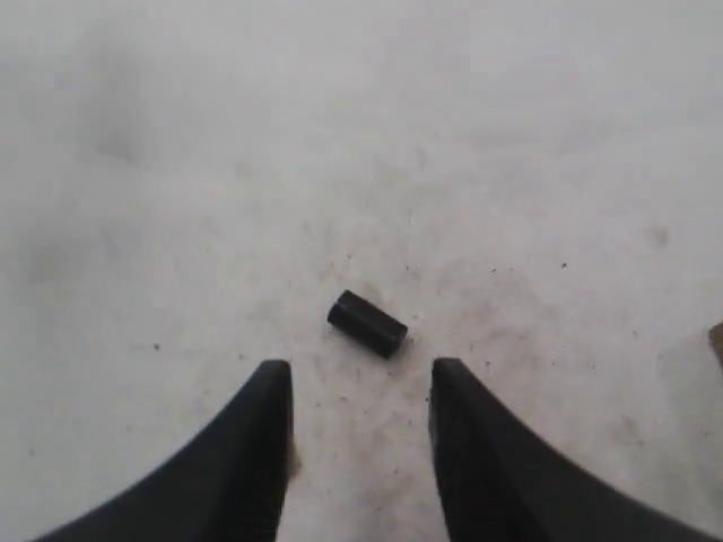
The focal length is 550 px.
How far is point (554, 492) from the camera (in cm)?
7.0
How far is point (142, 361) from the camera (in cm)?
27.2
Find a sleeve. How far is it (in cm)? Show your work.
Position in the image: (367, 323)
Endpoints: (334, 302), (400, 346)
Apparent size = √((400 - 334)² + (346 - 302)²) = 79 px
True size ≈ 3.8 cm
Distance from the camera = focal length × true size / apparent size = 550 × 3.8 / 79 = 26.5 cm
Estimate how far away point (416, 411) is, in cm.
25.6
